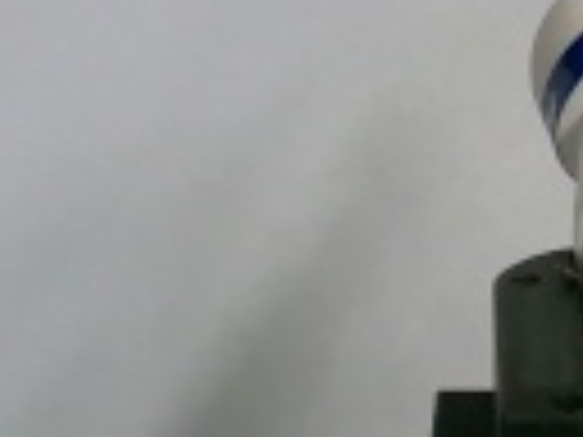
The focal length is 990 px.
[request] Camera-to-spot at [539, 152] range? In mm, please.
[reply] 273
[request] How far into the scene is the spot at [234, 257], counting from the camera? In mm, please.
[reply] 257
[request] Am I right that the spot at [544, 298] is closer to the camera than the spot at [307, 20], or not?
[reply] Yes
[request] What distance separates the spot at [494, 2] from the camera? In mm, please.
[reply] 295
[request] Tell me the distance from the camera to the spot at [93, 152]. In mm, please.
[reply] 271
